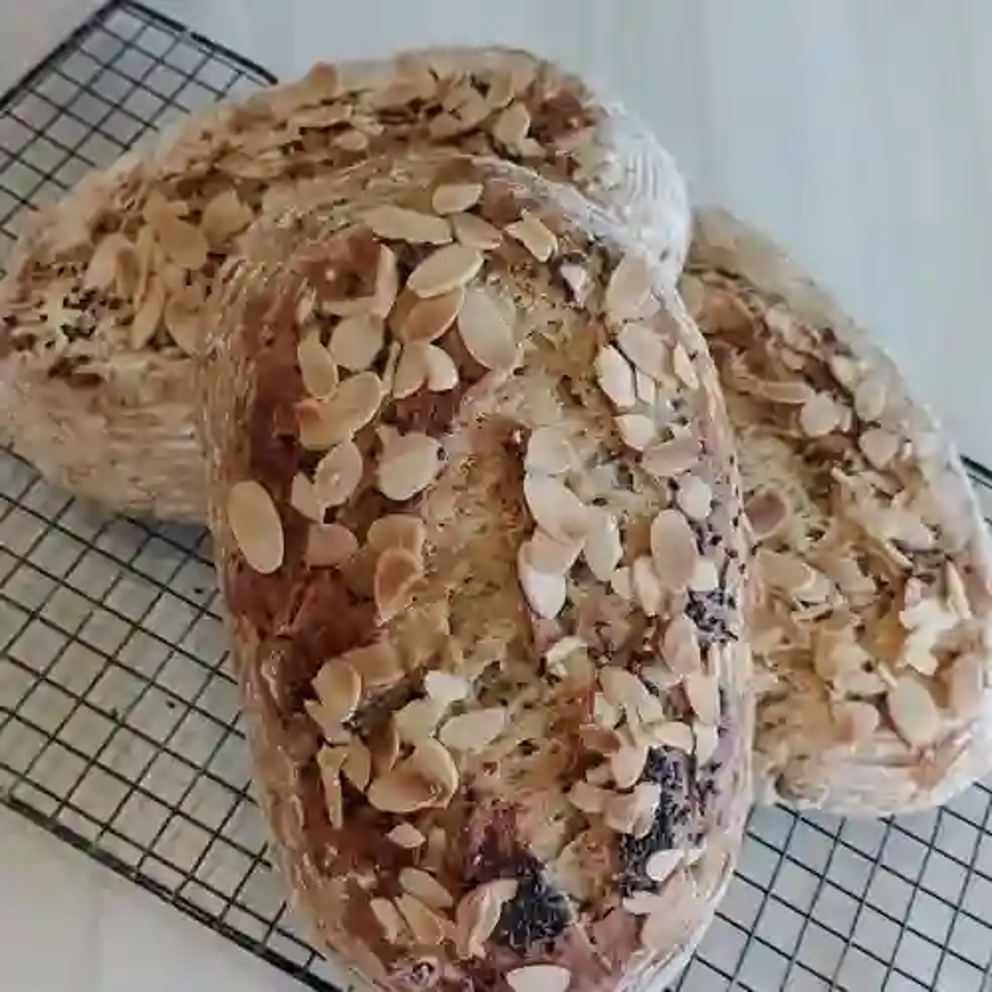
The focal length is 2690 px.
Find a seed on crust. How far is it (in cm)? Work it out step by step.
Pixel: (256, 526)
Edge pixels: (243, 481), (270, 572)
Size in the image = √((270 − 243)² + (572 − 481)²) = 95 px
Real size ≈ 2.0 cm
Depth = focal length × real size ÷ size in the image = 2690 × 2.0 ÷ 95 = 56.6 cm
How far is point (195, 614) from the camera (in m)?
0.675
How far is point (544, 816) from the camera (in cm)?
56.3
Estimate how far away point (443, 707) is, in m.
0.560
